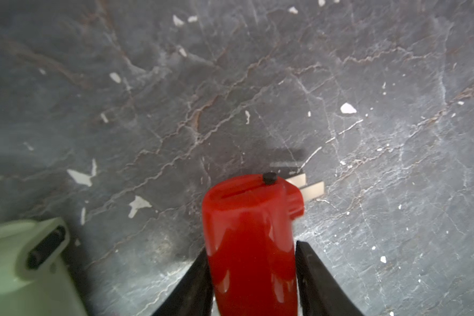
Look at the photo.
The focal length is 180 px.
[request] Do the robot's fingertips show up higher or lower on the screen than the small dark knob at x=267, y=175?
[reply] lower
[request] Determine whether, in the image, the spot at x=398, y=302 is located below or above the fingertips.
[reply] below
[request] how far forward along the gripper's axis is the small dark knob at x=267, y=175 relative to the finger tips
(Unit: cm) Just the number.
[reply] 0.7
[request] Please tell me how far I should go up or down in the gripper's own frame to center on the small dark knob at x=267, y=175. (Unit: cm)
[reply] up 4.2
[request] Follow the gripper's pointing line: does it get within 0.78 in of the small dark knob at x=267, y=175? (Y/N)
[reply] N
